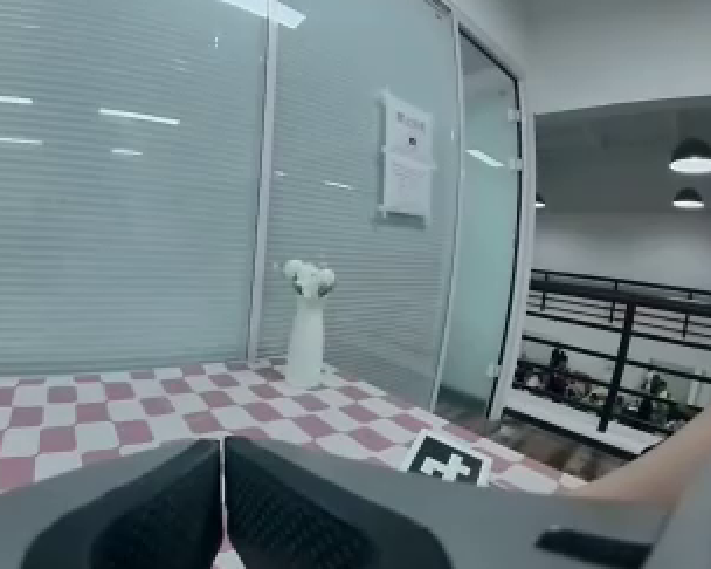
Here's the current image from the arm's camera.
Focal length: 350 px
distance camera point (54, 172)
Answer in m. Tell me briefly. From the lens, point (54, 172) is about 0.57 m away.
How far is point (525, 195) from me, looking through this camera (m)? Tell me briefly. The image puts point (525, 195) at a depth of 2.35 m.
Distance of point (73, 406) relative to point (450, 87) (m)? Use a full sentence. A straight line from point (450, 87) to point (73, 406) would be 1.90 m long.
Give the range difference of point (422, 235) relative to point (384, 160). Answer in m. Tell me briefly. The range offset of point (422, 235) beyond point (384, 160) is 0.23 m.
the depth at point (99, 319) (m)? Tell me briefly. In camera coordinates, point (99, 319) has a depth of 0.70 m.
Of point (73, 406) and point (450, 87), which has the smaller depth? Use a full sentence. Of point (73, 406) and point (450, 87), the camera is closer to point (73, 406).
Estimate the real-world distance between point (54, 172) and point (422, 235). Answer in m. Tell me briefly. The 3D distance between point (54, 172) and point (422, 235) comes to 1.37 m.
